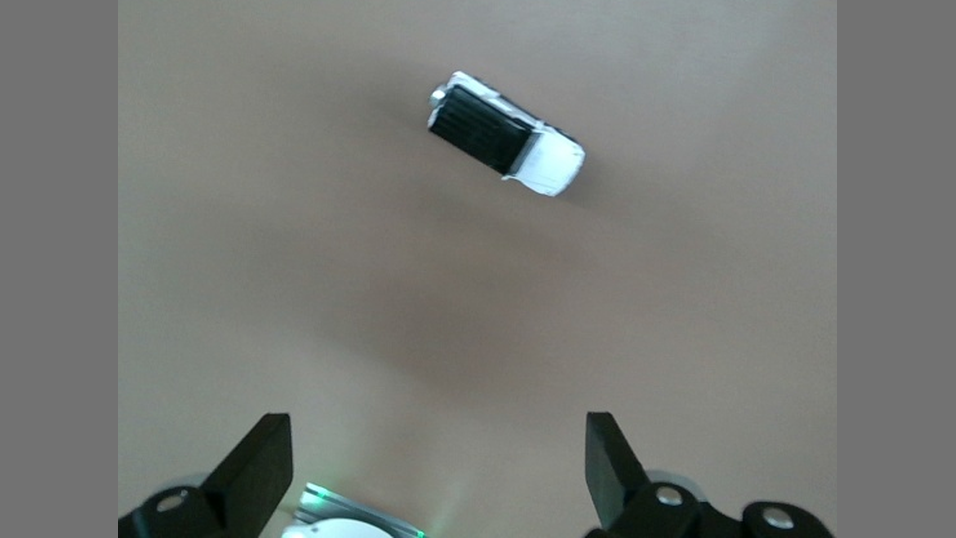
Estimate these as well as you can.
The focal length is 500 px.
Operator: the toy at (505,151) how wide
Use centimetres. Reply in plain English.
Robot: The width of the toy at (505,151) is 5.1cm.
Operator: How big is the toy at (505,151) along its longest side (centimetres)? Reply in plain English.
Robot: The longest measurement of the toy at (505,151) is around 13.0cm.
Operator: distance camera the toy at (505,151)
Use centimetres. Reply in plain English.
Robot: The toy at (505,151) lies at roughly 38.8cm from the camera.
